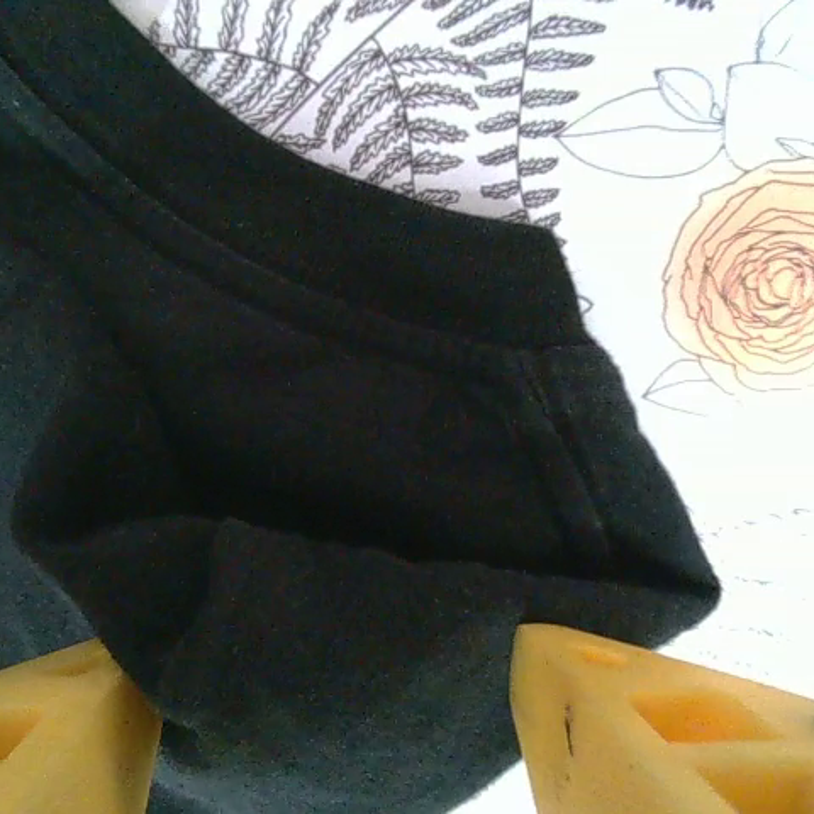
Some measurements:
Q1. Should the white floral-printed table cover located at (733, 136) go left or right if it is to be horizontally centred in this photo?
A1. left

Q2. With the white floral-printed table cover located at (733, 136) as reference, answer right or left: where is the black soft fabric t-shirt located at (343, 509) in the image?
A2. left

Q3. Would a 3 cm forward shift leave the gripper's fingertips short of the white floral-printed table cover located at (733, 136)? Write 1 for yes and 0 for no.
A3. 1

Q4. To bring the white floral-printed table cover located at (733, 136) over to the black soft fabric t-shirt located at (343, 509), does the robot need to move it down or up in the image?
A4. down

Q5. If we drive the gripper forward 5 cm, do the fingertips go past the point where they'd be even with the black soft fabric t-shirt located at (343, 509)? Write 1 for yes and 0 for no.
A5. 1

